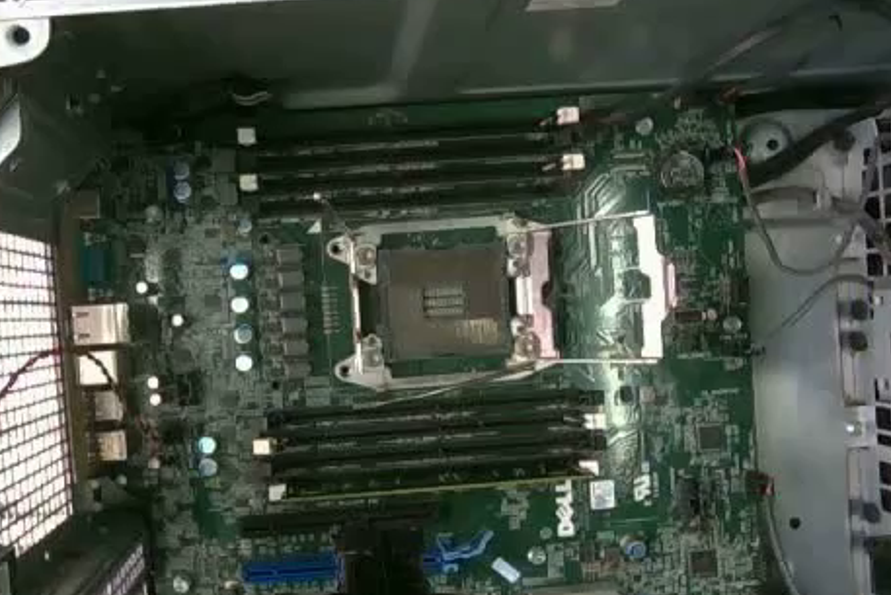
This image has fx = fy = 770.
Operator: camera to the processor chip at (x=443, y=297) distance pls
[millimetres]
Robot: Maybe 351 millimetres.
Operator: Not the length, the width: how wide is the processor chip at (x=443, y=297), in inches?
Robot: About 2.3 inches across.
